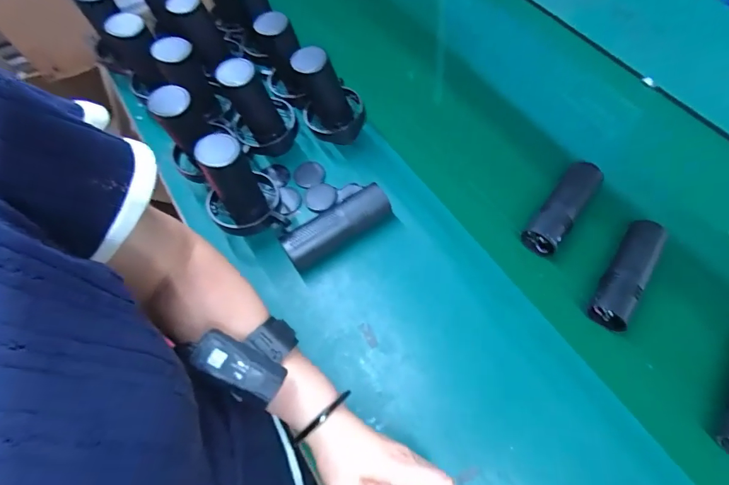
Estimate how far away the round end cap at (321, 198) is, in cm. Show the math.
Edge pixels: (304, 198), (337, 198)
Real span ≈ 5.3 cm
Apparent span = 337 - 304 = 33 px
Focal length ≈ 410 px
Depth = focal length · real span / apparent span = 410 · 5.3 / 33 = 65.8 cm
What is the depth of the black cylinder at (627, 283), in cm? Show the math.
Edge pixels: (653, 221), (602, 326)
Real span ≈ 16.6 cm
Apparent span = √((653 - 602)² + (326 - 221)²) = 117 px
Depth = focal length · real span / apparent span = 410 · 16.6 / 117 = 58.2 cm
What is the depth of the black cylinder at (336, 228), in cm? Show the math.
Edge pixels: (288, 257), (387, 197)
Real span ≈ 17.0 cm
Apparent span = √((387 - 288)² + (257 - 197)²) = 116 px
Depth = focal length · real span / apparent span = 410 · 17.0 / 116 = 60.1 cm
